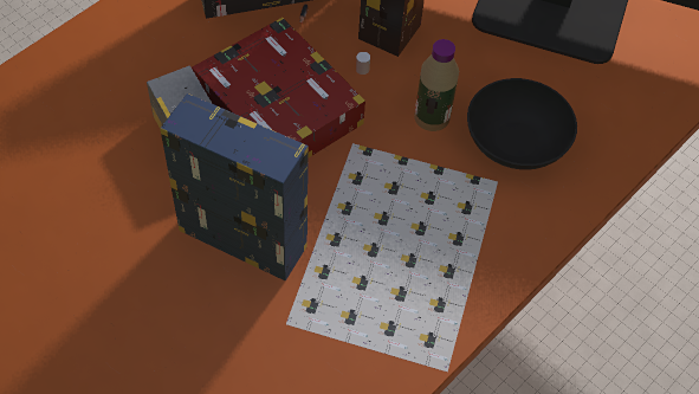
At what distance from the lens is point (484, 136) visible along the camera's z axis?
4.809ft

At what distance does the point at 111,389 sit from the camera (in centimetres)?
124.5

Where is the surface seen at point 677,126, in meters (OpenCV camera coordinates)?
(0.473, -0.103, 1.501)

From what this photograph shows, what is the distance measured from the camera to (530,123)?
1487 mm

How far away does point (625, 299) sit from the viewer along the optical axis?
2.055 metres

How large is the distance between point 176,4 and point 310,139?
35.9 centimetres

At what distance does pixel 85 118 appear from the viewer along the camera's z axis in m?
1.466

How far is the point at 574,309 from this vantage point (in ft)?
6.689

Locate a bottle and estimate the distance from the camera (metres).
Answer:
[437, 88], 1.397 metres

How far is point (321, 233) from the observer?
1377mm

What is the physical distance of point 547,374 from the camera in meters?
1.961

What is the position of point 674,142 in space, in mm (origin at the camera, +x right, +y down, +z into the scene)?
(464, -78, 1484)

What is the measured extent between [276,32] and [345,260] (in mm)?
366

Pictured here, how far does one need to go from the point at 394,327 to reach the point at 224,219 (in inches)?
10.00
